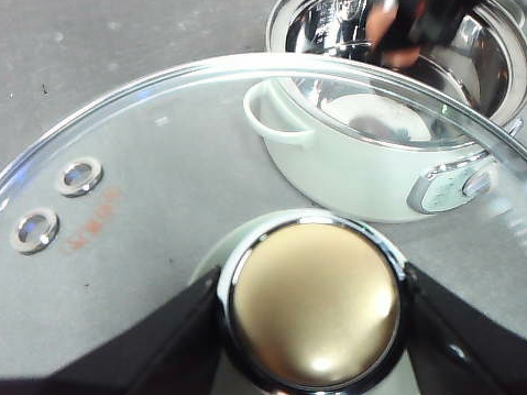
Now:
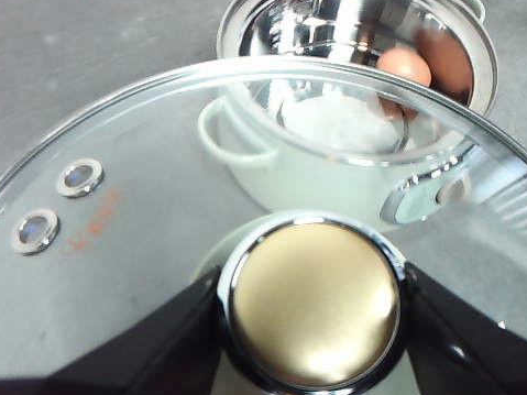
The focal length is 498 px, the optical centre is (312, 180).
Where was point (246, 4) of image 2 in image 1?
[295, 0]
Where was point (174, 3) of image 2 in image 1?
[228, 0]
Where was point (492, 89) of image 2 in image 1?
[525, 89]
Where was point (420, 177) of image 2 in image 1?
[448, 166]
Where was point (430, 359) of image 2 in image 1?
on the gripper
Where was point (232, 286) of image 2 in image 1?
moved
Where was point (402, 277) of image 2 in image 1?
on the gripper
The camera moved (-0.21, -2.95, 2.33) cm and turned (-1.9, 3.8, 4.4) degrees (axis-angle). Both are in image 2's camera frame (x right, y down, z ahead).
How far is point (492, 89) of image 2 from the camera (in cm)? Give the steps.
In image 1: (525, 89)
Lens distortion: small
With the camera's turn undone = (525, 89) rotated by (1.9, -3.8, -4.4) degrees = (480, 60)
Shift in y = 60 - 89 = -29 px
Pixels from centre = 60 - 180 = -120 px
Depth = (focal length · move down - pixels from centre · move ahead) / shift = (498 · (-2.95) - (-120) · 2.33) / (-29) = (-1469.1 - (-279.6)) / (-29) = -1189.5 / (-29) = 41.0 cm
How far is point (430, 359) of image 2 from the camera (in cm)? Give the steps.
In image 1: it moves with the camera, so can't triangulate
Estimated depth ≈ 10.1 cm
